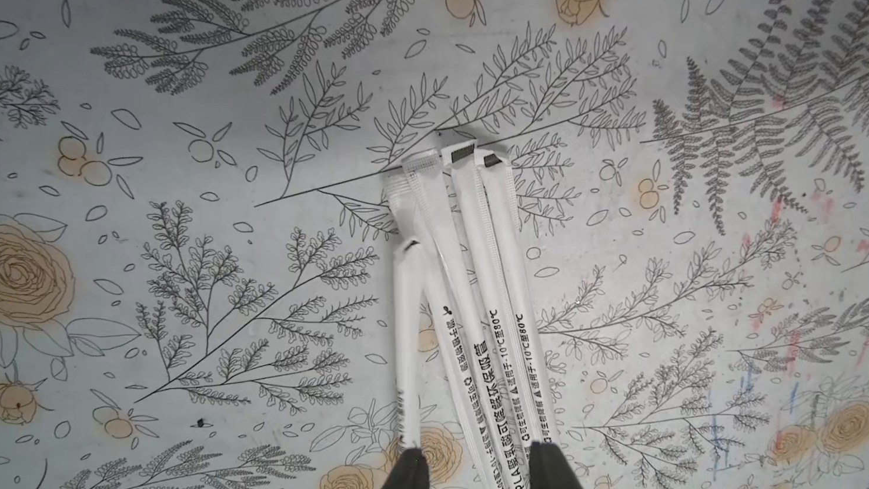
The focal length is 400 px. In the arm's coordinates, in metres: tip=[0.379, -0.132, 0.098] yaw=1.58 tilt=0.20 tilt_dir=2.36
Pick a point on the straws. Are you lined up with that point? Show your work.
Straws: pixel (484, 279)
Spot straight below the gripper: (448, 294)
Gap right in the picture ~ 0.015 m
Gap up in the picture ~ 0.007 m
Picture right, in the arm's axes = (cos(yaw), sin(yaw)) = (cos(1.58), sin(1.58)) = (-0.009, 1.000)
Picture up, in the arm's axes = (-sin(yaw), cos(yaw)) = (-1.000, -0.009)
Move = gap right * picture right + gap up * picture up = 0.015 * (-0.009, 1.000) + 0.007 * (-1.000, -0.009) = (-0.007, 0.015) m
Goal = tip + move = (0.379, -0.132) + (-0.007, 0.015) = (0.372, -0.117) m
Length of the move = sqrt((-0.007)**2 + 0.015**2) = 0.017 m
Lined up (within 0.02 m)? 0.017 < 0.02, so yes
